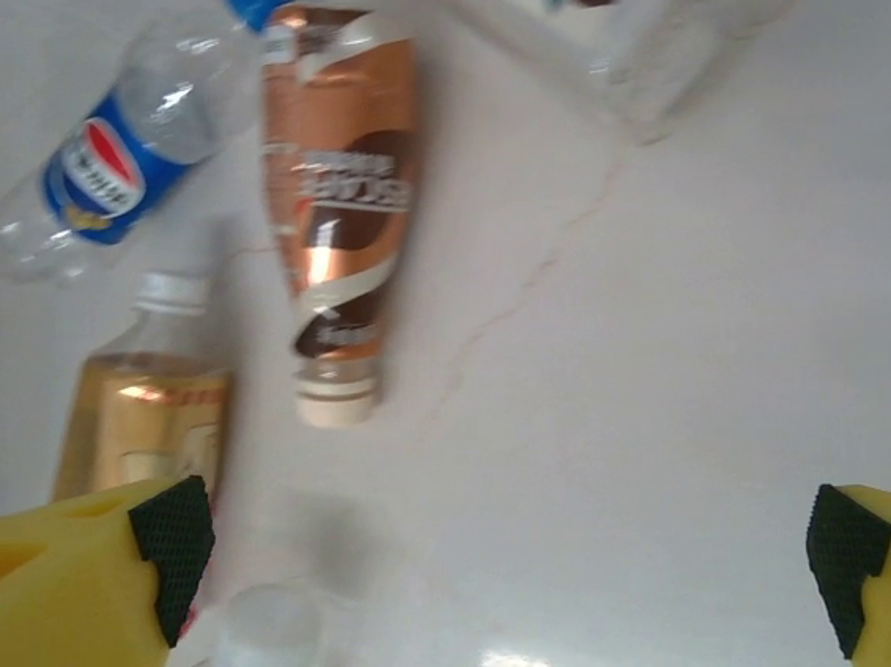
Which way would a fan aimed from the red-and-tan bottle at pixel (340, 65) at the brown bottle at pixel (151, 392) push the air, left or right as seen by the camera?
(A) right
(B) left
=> B
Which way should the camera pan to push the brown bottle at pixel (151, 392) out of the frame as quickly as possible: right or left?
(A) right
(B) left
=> A
